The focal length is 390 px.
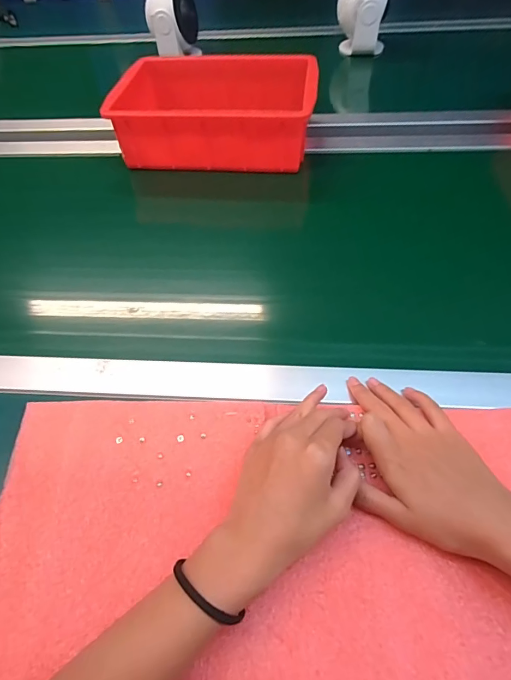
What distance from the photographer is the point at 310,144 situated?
25.53 inches

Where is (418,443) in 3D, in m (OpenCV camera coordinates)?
(0.123, 0.079, 0.298)

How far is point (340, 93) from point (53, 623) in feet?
3.47

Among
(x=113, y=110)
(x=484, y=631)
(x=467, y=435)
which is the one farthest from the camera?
(x=113, y=110)

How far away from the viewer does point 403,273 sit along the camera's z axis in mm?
786

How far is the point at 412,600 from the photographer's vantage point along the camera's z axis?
0.853 ft

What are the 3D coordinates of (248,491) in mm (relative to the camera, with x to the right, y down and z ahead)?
(-5, 105, 269)

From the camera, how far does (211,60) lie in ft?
2.19

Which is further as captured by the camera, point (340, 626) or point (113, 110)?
point (113, 110)

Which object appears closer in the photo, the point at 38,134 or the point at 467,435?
the point at 467,435

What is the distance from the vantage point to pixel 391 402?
33.6 centimetres

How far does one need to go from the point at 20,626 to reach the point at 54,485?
9.3 cm

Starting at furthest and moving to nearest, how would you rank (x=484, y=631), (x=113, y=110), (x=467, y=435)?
(x=113, y=110) → (x=467, y=435) → (x=484, y=631)

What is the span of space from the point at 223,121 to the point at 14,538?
0.53 m

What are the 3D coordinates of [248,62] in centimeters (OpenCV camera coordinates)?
(-1.2, -46.8, 66.4)

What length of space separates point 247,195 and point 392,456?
0.50 m

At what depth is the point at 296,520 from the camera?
0.25 meters

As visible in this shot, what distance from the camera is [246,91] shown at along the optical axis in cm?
69.1

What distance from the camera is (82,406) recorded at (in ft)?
1.17

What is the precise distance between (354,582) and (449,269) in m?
0.63

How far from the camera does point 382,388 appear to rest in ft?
1.17

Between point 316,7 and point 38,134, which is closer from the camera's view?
point 38,134

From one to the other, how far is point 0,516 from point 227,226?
527mm
